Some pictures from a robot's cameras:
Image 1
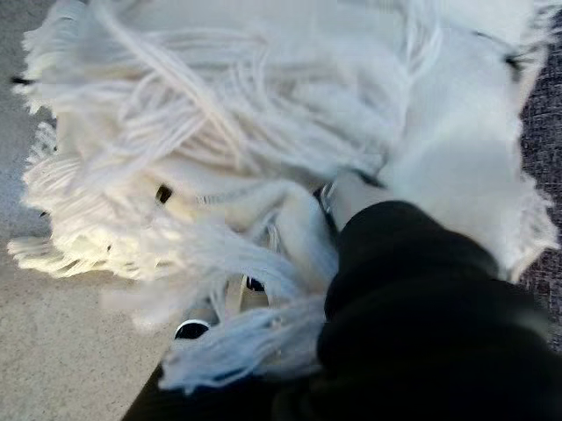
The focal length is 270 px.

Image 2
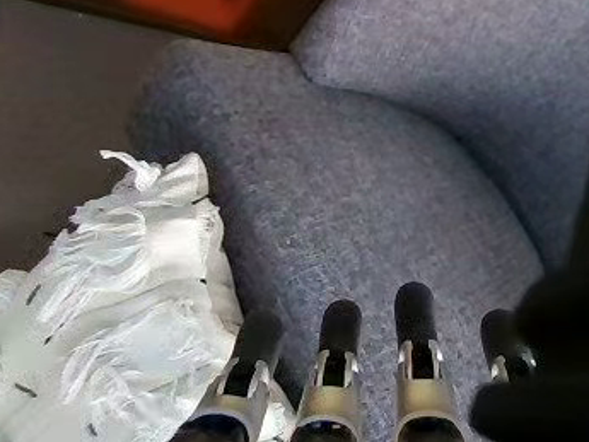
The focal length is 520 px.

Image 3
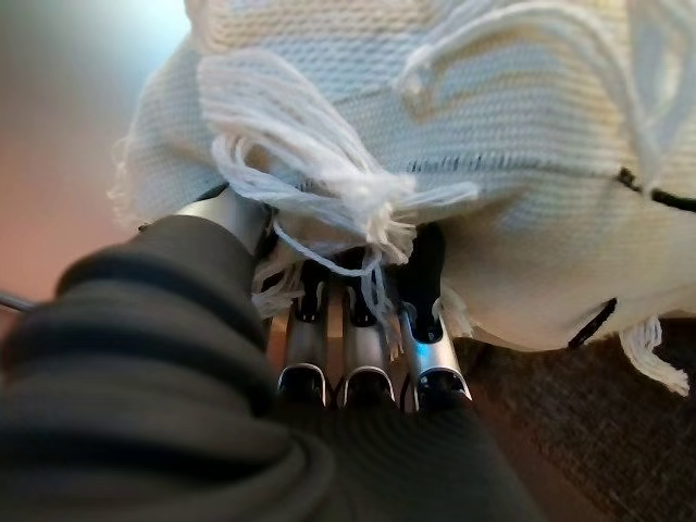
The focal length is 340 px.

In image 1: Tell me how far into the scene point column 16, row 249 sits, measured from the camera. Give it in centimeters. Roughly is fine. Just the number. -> 25
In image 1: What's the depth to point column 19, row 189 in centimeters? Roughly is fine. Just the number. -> 25
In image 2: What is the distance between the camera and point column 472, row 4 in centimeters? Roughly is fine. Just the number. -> 73
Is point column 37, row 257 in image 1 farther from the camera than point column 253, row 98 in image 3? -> yep
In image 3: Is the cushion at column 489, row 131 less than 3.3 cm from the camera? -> nope
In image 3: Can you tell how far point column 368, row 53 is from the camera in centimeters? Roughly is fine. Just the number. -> 8
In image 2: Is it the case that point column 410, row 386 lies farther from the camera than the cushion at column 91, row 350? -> nope
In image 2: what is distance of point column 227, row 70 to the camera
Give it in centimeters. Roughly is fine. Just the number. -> 60
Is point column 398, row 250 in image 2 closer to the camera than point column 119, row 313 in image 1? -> nope
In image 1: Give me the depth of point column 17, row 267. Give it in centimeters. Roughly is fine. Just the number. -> 25
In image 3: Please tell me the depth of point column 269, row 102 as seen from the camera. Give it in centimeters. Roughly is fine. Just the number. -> 8
